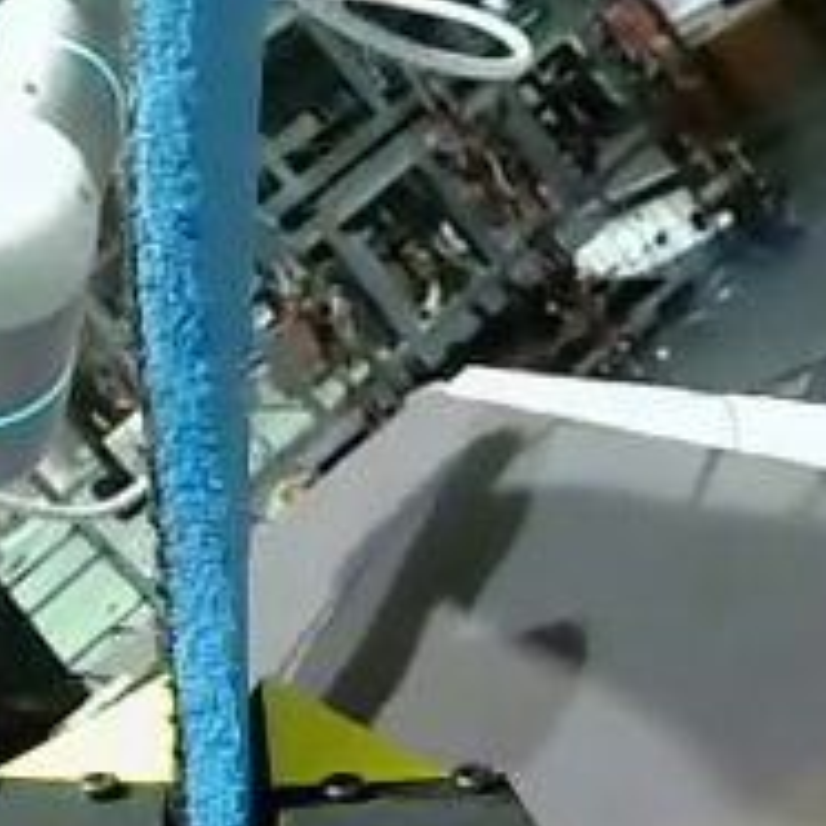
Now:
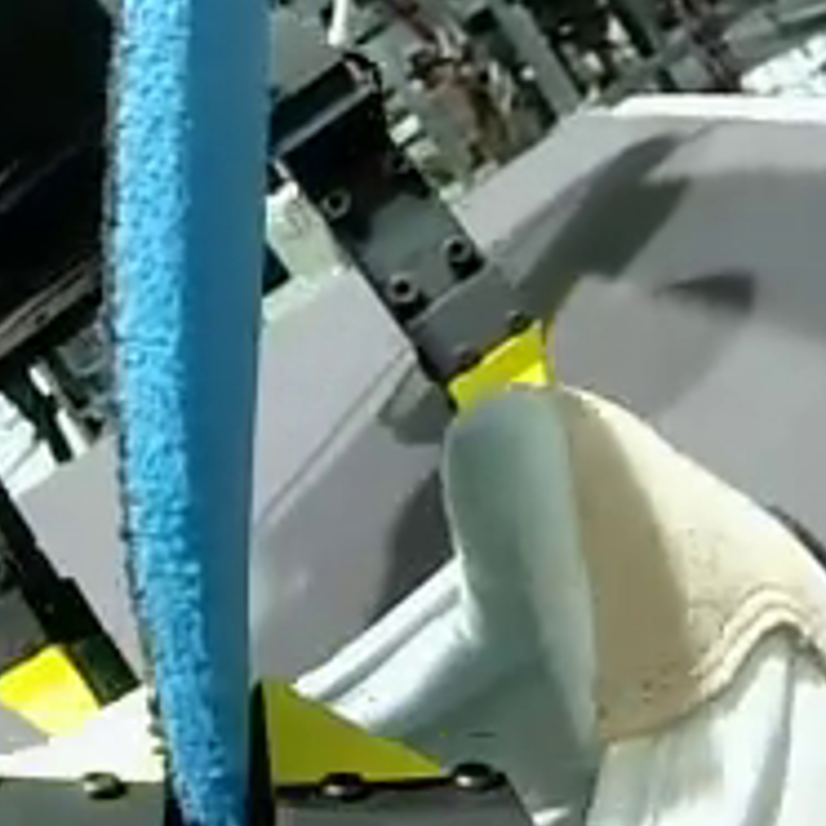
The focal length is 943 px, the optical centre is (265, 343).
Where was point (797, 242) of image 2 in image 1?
[629, 584]
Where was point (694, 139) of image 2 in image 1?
[535, 442]
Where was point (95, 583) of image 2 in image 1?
out of view
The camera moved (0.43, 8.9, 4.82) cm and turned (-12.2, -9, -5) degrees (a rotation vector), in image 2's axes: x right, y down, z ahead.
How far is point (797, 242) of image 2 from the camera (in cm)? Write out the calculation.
In image 1: (629, 584)
Lens distortion: too large to triangulate
Estimated depth ~ 35.1 cm
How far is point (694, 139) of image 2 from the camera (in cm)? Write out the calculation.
In image 1: (535, 442)
Lens distortion: too large to triangulate
Estimated depth ~ 56.8 cm
